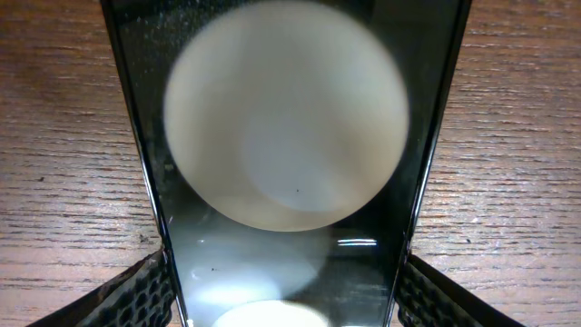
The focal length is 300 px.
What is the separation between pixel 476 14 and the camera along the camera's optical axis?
65mm

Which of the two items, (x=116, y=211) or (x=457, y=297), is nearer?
(x=457, y=297)

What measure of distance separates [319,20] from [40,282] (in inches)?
4.95

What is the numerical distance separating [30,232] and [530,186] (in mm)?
154

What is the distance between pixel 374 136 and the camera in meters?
0.071

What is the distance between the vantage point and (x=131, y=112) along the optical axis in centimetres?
7.3

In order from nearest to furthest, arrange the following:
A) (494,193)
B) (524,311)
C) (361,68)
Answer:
(361,68)
(494,193)
(524,311)

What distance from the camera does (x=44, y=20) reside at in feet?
0.218

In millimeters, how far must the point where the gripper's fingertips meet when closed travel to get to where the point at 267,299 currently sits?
12

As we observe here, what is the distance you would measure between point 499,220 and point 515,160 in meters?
0.020

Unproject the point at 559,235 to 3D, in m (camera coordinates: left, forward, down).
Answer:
(-0.085, 0.092, 0.022)

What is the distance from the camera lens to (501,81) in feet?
0.234

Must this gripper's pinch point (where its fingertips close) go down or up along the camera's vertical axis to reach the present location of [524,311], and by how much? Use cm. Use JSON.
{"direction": "down", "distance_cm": 2.0}

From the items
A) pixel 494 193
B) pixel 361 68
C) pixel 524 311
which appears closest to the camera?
pixel 361 68

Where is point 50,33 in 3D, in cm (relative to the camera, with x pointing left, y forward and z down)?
(5.6, 6.8, -3.0)

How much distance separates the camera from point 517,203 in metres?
0.087

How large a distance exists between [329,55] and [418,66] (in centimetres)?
2.0

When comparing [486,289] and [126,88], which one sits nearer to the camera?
[126,88]

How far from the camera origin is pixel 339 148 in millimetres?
72

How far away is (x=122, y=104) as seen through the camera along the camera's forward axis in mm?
75

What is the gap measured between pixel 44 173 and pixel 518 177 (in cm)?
13.6

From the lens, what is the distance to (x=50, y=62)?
0.231ft

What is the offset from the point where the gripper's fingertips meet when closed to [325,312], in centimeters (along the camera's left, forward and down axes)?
(-1.2, 0.3, 1.6)

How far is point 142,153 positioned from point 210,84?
0.094ft

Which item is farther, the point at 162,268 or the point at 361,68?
the point at 162,268

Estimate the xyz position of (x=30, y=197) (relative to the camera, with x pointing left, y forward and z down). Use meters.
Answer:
(0.078, 0.088, 0.010)

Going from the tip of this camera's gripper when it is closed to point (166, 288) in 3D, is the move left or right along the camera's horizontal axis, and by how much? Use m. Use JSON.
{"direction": "left", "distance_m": 0.036}
